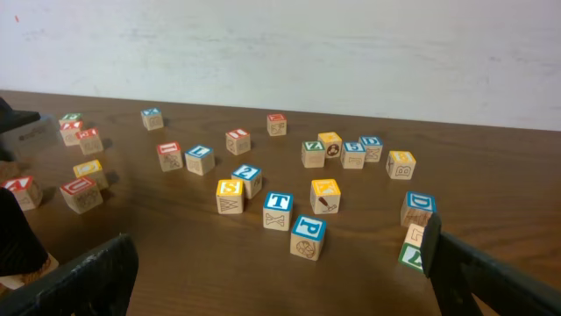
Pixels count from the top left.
Q1. Measuring the gap starting at the yellow block @ (x=230, y=187) and ending at the gripper, which direction would the ruler point, from the camera's view, right or left?
A) left
B) right
A1. B

Q2. Swiping the yellow block @ (x=230, y=187) toward the gripper: right or left, from the camera's view?
A) right
B) left
A2. A

